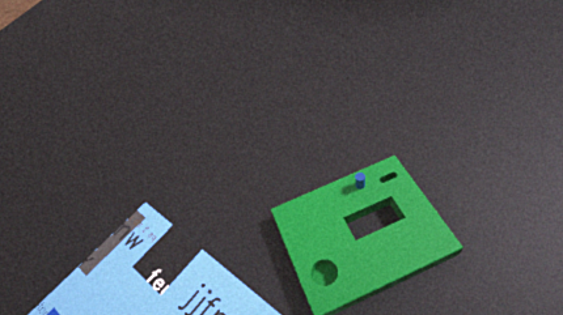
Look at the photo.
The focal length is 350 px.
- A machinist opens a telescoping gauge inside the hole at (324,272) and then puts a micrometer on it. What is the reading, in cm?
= 1.6
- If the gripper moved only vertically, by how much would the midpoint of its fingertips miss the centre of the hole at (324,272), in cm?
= 4.0
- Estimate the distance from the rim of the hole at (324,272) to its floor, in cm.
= 0.9
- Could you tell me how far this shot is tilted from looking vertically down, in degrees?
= 38
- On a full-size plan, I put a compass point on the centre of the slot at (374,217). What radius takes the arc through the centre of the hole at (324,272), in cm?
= 4.5
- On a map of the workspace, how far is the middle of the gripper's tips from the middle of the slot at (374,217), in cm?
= 7.9
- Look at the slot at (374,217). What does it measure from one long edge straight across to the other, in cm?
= 1.7
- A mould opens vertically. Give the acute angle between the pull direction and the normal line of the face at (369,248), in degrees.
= 0
